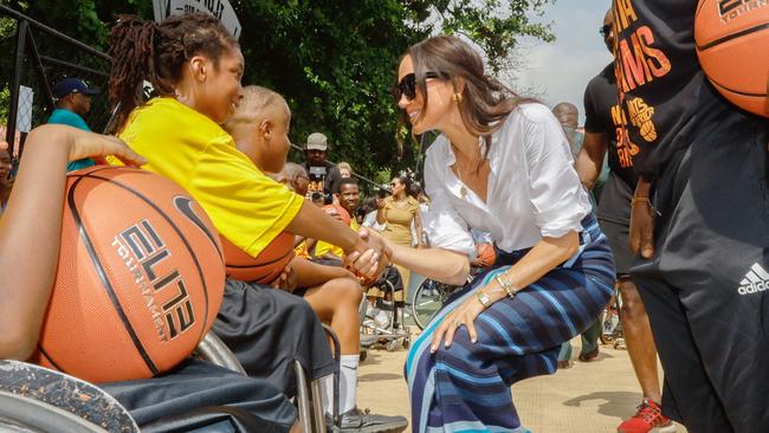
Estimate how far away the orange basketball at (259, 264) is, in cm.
351.6
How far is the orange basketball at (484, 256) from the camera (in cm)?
392.9
